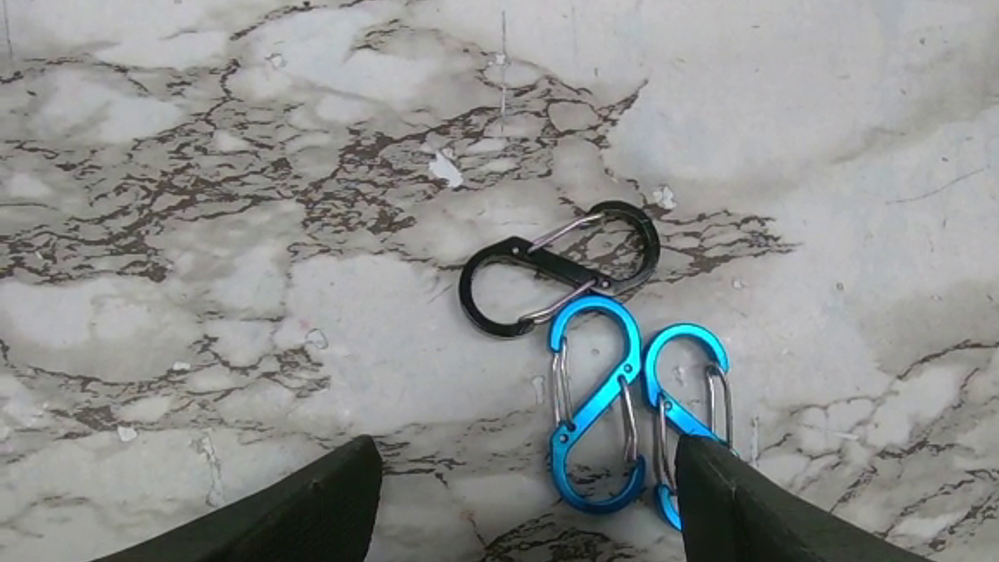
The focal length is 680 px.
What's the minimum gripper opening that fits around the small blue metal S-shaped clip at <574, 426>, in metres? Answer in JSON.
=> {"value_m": 0.019}
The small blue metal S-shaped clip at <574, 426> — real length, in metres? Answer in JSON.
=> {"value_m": 0.051}
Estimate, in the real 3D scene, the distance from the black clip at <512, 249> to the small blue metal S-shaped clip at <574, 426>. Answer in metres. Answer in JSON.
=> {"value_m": 0.044}
